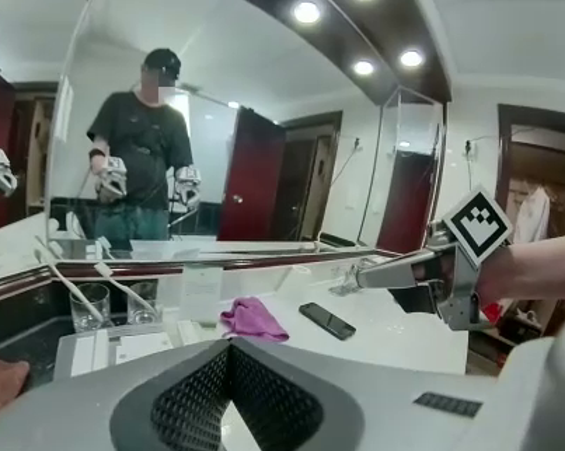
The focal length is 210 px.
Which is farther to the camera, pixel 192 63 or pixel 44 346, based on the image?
pixel 192 63

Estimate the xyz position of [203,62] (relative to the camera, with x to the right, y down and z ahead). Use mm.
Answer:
(-569, -1377, 1421)

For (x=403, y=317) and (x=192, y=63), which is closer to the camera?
(x=403, y=317)

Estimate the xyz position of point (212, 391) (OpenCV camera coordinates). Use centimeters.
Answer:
(-2.8, 7.7, 7.7)

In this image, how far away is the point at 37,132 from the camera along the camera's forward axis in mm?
1181

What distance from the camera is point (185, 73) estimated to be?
5.146 feet

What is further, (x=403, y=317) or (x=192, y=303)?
(x=403, y=317)

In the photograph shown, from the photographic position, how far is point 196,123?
2.011 m

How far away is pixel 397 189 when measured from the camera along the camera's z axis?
1.444 meters

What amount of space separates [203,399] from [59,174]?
189.4cm

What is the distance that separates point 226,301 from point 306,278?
0.274 m

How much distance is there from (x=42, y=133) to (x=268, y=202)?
2.702 metres

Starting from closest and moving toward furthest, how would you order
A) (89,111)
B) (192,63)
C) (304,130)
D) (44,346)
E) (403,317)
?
(44,346)
(403,317)
(89,111)
(192,63)
(304,130)

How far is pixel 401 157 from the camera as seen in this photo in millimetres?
1439

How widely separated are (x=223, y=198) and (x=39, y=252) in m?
1.646

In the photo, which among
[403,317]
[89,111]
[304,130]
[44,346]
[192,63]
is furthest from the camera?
[304,130]

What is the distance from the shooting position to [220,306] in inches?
21.22

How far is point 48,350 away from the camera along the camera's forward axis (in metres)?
0.185

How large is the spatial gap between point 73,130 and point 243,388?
1.955 m

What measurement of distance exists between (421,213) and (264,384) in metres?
1.597

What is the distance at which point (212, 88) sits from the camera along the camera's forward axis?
1870 millimetres

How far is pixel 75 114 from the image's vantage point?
0.986 m

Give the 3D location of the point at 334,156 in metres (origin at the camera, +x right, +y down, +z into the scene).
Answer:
(0.462, -0.596, 1.836)
